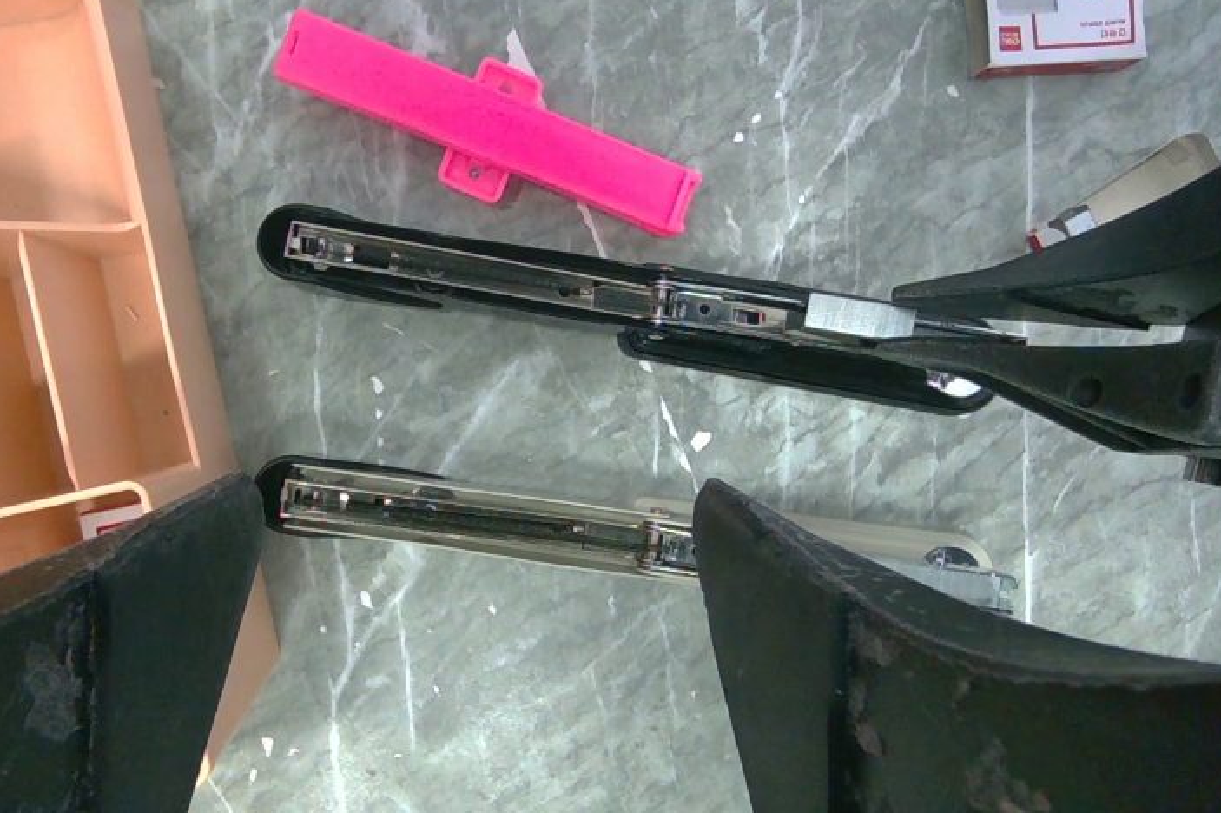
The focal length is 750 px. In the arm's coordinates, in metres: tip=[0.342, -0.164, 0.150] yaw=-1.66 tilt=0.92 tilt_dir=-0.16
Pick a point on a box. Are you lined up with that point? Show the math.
Box: at (1051, 26)
Spot straight below the gripper: (459, 455)
Gap right in the image ≈ 0.234 m
Gap up in the image ≈ 0.171 m
Image right, in the arm's axes = (cos(yaw), sin(yaw)) = (cos(-1.66), sin(-1.66)) = (-0.089, -0.996)
Image up, in the arm's axes = (-sin(yaw), cos(yaw)) = (0.996, -0.089)
Move = gap right × image right + gap up × image up = 0.234 × (-0.089, -0.996) + 0.171 × (0.996, -0.089) = (0.149, -0.248) m
Target = tip + move = (0.342, -0.164) + (0.149, -0.248) = (0.491, -0.412) m
Distance to move = √(0.149² + (-0.248)²) = 0.289 m
Lined up (within 0.02 m)? 0.289 ≥ 0.02, so no
